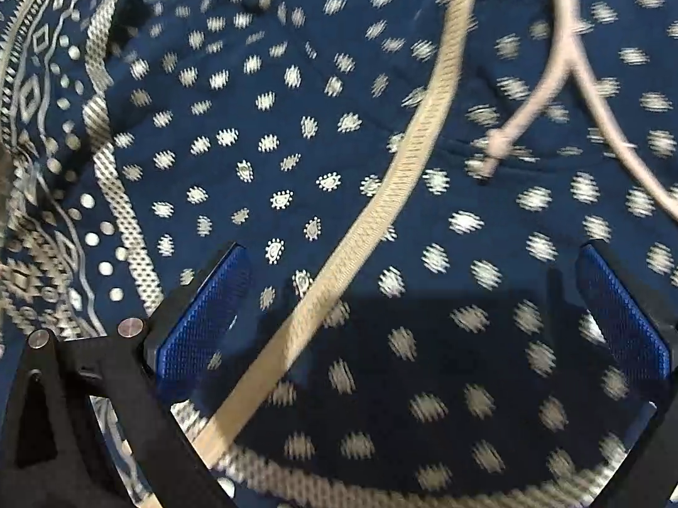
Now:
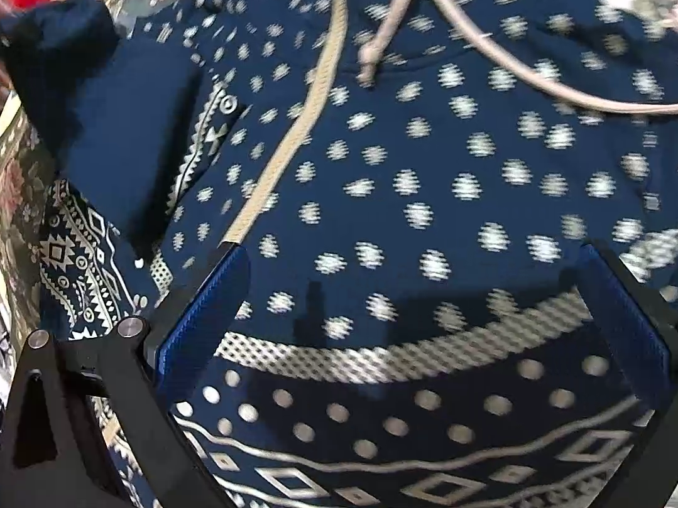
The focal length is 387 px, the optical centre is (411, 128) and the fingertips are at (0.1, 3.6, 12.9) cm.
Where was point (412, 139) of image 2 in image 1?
[534, 261]
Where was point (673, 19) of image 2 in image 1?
out of view
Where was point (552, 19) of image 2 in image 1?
out of view
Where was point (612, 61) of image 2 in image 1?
out of view
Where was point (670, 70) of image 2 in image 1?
out of view
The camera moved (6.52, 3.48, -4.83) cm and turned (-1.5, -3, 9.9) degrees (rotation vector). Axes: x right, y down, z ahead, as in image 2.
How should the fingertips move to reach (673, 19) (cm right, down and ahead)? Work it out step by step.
Match in image 1: out of view, so can't triangulate
Depth by eye ≈ 19.3 cm
Right of the camera ≈ 16.3 cm
Down from the camera ≈ -6.8 cm
From the fingertips = (right, down, depth) - fingertips = (16.3, -6.8, 19.3) - (0.1, 3.6, 12.9) = (16.2, -10.4, 6.4) cm
Is that point where the fingertips would close? no
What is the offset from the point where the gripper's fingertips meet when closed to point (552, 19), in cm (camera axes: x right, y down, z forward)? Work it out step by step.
Match in image 1: out of view, so can't triangulate
Depth by eye ≈ 18.0 cm
Right of the camera ≈ 7.1 cm
Down from the camera ≈ -5.5 cm
From the fingertips = (right, down, depth) - fingertips = (7.1, -5.5, 18.0) - (0.1, 3.6, 12.9) = (7.0, -9.1, 5.1) cm
Is that point where the fingertips would close? no
